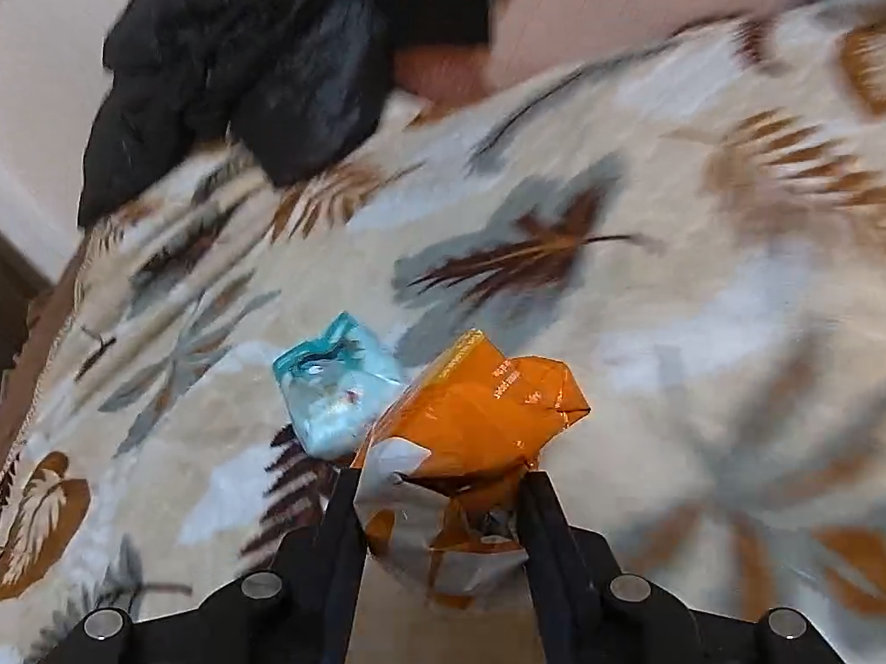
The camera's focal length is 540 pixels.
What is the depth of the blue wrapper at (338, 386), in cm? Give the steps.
Real size ≈ 5.9 cm
Edges: (291, 424), (388, 346)
Apparent size = √((388 − 291)² + (424 − 346)²) = 124 px
Distance = focal length × real size ÷ apparent size = 540 × 5.9 ÷ 124 = 25.7 cm
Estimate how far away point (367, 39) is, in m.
0.415
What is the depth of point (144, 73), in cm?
47.3
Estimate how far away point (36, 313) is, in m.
0.566
